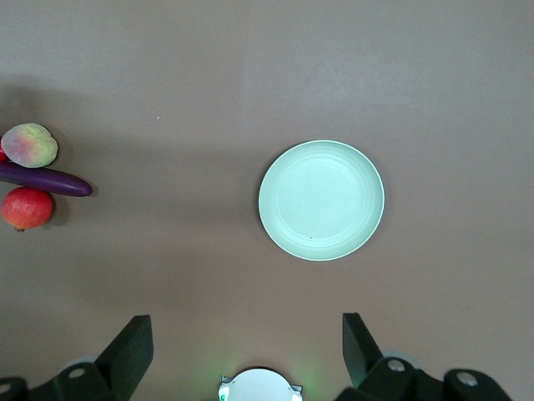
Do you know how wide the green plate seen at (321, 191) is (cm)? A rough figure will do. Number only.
23

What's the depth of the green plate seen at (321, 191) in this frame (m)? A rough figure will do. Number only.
0.60

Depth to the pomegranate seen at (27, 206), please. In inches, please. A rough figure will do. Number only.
23

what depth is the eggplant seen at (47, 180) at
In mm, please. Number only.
586

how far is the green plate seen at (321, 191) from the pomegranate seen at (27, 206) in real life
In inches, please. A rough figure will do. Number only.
21

